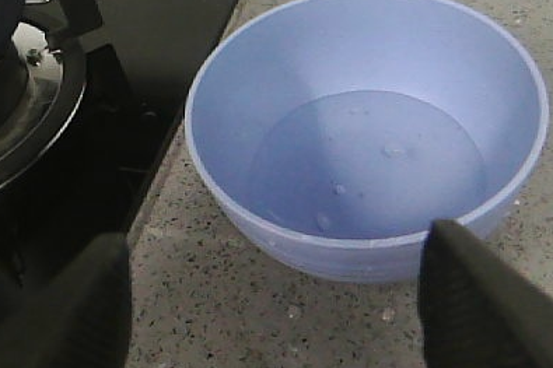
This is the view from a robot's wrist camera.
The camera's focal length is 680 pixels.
In the photo, the bowl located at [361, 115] is found to the right of the gripper.
The bowl is at a depth of 13.8in.
